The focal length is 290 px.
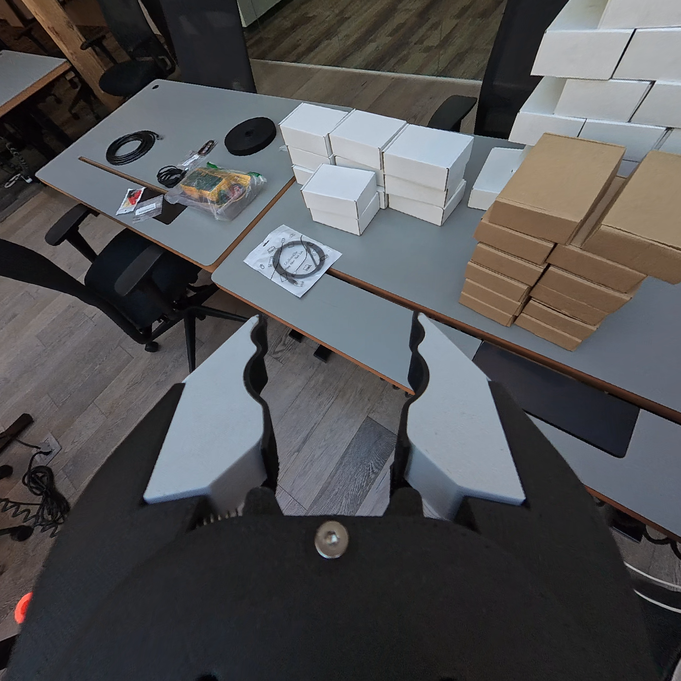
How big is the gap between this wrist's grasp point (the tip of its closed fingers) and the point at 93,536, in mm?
120

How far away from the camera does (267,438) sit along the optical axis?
7.3 cm

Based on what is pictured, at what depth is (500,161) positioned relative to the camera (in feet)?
2.276

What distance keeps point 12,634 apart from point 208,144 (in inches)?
83.11

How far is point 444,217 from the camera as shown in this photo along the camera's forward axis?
0.691 metres

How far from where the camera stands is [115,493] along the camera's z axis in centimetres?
6.1

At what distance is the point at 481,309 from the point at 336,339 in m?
0.304

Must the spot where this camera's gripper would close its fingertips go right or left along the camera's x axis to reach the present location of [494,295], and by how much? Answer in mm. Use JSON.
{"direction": "right", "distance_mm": 281}

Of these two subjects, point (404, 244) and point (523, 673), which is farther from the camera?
point (404, 244)

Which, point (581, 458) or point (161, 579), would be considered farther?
point (581, 458)

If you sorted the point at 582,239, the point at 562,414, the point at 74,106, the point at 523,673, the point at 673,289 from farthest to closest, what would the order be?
the point at 74,106, the point at 673,289, the point at 562,414, the point at 582,239, the point at 523,673

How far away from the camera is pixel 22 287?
85.33 inches

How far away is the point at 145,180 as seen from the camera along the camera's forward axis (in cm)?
104.9

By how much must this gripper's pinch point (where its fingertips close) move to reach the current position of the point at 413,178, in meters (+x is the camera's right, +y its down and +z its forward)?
(0.161, -0.341, 0.474)

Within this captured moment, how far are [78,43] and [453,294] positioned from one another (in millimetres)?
3966

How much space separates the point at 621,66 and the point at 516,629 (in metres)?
0.674

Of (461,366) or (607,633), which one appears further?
(461,366)

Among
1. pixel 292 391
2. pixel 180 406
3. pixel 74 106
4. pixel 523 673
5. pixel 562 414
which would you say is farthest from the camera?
pixel 74 106

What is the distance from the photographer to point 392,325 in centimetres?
62.2

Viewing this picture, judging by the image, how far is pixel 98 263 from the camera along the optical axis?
4.144ft

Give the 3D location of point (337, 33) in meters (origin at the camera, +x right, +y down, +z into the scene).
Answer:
(-0.032, -3.254, 3.032)

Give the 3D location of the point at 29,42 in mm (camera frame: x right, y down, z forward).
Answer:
(-3515, -3374, 3234)

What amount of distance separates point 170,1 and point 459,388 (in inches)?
73.90

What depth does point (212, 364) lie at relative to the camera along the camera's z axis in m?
0.098

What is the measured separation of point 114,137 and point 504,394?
71.07 inches

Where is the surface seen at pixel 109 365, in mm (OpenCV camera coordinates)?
(-1359, 147, 1681)

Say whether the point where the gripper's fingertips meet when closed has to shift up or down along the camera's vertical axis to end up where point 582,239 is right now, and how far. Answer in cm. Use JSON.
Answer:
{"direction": "up", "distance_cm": 12.2}
